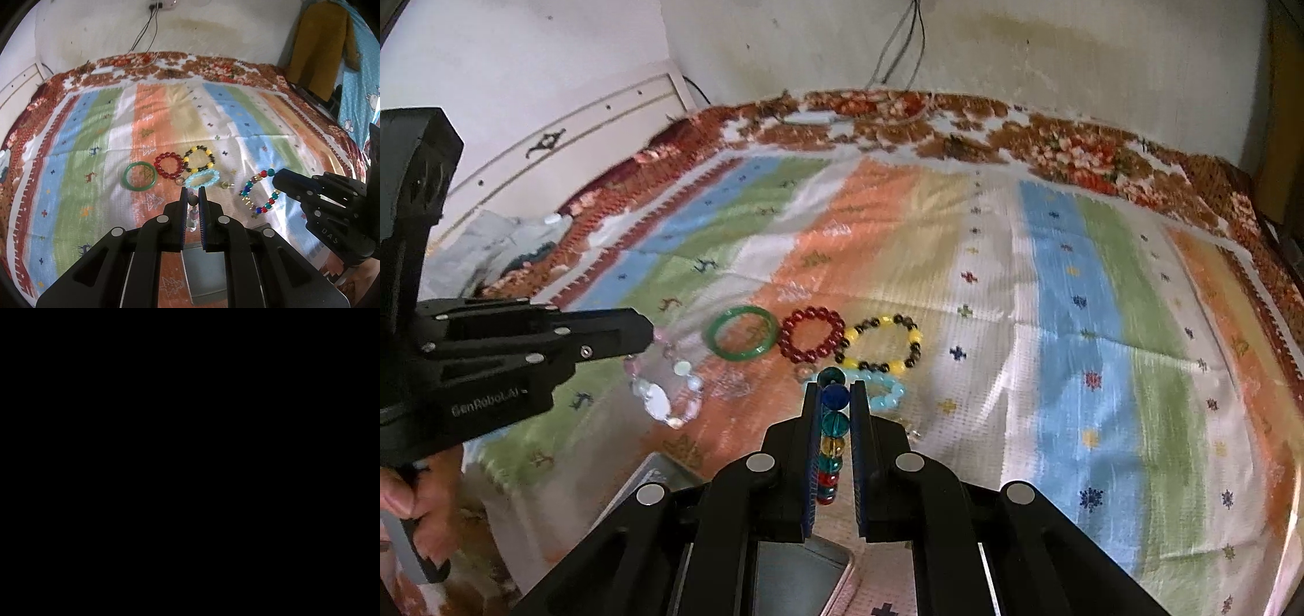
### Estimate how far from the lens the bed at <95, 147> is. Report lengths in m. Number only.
0.318

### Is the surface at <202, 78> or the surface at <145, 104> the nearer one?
surface at <145, 104>

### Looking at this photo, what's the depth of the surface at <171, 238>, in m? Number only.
0.066

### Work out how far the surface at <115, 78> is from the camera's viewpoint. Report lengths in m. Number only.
0.609

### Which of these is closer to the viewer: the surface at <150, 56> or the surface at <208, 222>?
surface at <208, 222>

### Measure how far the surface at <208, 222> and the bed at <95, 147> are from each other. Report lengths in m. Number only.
0.360

